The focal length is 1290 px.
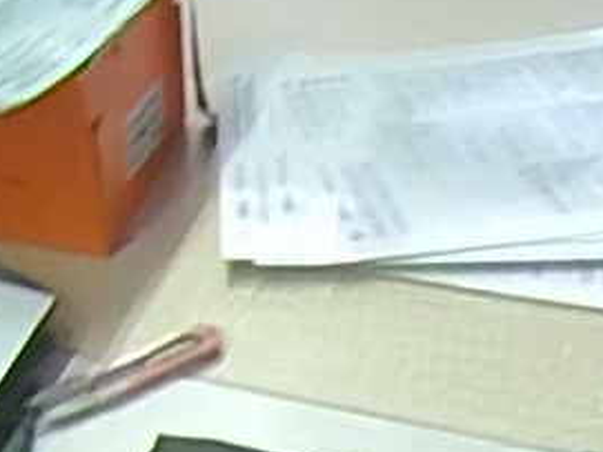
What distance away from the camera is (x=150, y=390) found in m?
0.609

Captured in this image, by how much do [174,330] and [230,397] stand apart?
0.194ft

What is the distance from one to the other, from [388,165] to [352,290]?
0.105m

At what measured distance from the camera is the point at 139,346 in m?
0.648

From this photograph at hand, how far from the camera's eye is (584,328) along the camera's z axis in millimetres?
668

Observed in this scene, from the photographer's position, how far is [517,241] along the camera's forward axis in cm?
70.5

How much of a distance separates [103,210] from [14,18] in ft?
0.361

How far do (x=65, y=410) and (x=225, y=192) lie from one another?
17.6 centimetres

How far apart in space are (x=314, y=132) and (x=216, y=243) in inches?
4.96

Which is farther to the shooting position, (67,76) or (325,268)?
(325,268)

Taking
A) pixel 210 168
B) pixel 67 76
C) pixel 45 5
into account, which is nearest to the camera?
pixel 67 76

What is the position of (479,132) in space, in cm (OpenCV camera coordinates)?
(10.7, -5.6, 78.3)

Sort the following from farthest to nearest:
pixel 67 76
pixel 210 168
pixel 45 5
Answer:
pixel 210 168 > pixel 45 5 > pixel 67 76

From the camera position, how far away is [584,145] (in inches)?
30.90

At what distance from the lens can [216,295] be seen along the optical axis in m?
0.665

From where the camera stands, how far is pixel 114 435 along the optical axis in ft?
1.932

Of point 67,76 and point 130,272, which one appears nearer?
point 67,76

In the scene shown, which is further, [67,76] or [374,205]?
[374,205]

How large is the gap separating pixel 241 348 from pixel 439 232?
13.7cm

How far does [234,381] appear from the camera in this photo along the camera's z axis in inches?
24.44

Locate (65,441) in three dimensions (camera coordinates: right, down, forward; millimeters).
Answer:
(-108, 99, 585)

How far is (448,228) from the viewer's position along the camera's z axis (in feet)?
2.315

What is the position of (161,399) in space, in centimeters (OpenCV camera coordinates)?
(-6.6, 8.2, 60.7)
